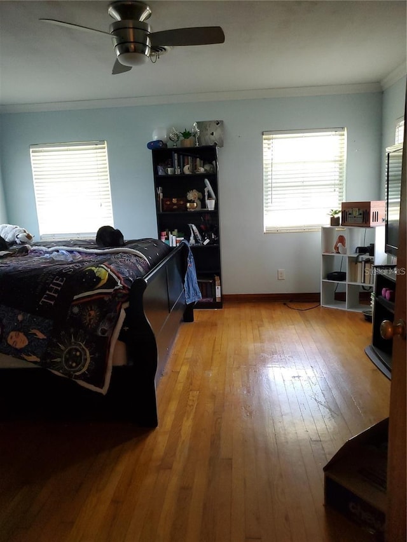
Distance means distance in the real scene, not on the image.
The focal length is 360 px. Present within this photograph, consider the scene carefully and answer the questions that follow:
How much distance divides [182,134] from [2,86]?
180 cm

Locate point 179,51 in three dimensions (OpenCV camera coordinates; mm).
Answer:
(-186, -1715, 2789)

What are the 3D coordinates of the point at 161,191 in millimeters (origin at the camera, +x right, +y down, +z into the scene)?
(-483, -921, 4133)

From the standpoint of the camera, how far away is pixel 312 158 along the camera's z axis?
4055 millimetres

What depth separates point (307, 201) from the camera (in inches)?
163

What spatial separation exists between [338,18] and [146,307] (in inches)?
89.3

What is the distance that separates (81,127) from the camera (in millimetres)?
4164

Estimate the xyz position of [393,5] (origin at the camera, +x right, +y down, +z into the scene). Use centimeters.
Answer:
(118, -166, 222)

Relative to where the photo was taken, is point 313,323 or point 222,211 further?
point 222,211

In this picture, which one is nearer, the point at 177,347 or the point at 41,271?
the point at 41,271

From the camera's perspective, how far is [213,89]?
12.5ft

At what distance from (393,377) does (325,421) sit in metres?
1.04

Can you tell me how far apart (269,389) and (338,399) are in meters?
0.42

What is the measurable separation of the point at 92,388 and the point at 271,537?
3.32 feet

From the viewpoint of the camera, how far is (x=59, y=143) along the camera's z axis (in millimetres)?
4219

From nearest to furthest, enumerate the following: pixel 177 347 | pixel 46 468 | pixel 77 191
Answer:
pixel 46 468
pixel 177 347
pixel 77 191

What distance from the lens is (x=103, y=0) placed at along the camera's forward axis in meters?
2.09

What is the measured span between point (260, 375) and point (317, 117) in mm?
2969

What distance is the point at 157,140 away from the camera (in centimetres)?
388

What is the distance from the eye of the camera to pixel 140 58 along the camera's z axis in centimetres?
226

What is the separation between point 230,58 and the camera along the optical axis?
296cm

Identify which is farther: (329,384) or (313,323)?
(313,323)

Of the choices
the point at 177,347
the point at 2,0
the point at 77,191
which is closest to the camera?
the point at 2,0
